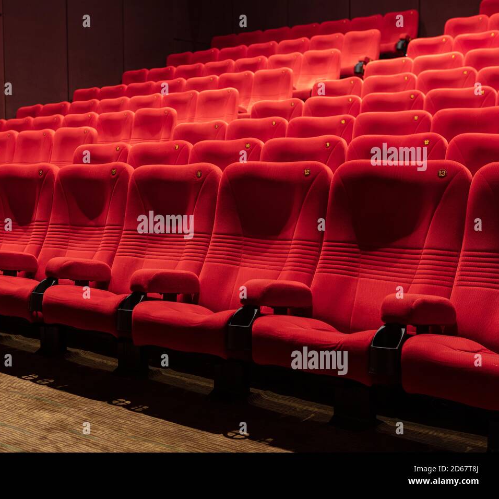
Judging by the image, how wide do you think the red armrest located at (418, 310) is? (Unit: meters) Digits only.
0.10
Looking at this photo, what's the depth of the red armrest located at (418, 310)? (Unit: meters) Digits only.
3.19
